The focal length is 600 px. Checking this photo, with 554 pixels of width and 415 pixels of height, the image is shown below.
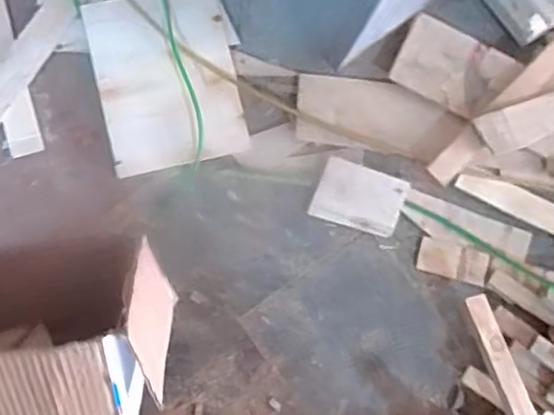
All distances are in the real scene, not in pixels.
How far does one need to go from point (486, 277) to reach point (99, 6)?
2.882 ft

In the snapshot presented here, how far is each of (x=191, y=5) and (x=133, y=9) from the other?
11.1cm

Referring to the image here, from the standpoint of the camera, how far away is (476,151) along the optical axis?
109.7 cm

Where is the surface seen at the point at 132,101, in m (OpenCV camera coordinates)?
(-0.268, -0.196, 1.081)

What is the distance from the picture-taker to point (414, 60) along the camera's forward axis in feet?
3.80

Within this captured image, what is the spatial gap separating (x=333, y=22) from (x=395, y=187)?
1.041 feet

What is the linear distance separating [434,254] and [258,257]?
0.32 m

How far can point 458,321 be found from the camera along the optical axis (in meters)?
1.10

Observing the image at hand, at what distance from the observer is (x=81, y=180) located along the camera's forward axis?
1083mm

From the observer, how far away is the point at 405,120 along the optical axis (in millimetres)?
1154

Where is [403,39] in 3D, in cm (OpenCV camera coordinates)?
(22.7, -30.8, 115.4)

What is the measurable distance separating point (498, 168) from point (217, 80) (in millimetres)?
538

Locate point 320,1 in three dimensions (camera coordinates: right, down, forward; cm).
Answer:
(7.2, -35.6, 106.6)

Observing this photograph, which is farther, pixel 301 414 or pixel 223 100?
pixel 223 100

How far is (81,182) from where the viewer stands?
1.08 metres

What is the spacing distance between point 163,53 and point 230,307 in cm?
48.5

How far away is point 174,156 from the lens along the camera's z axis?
3.554 feet

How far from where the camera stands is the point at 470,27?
1.25 meters

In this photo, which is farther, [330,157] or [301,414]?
[330,157]

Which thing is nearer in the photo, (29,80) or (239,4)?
(29,80)

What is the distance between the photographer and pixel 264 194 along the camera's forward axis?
112.3 cm
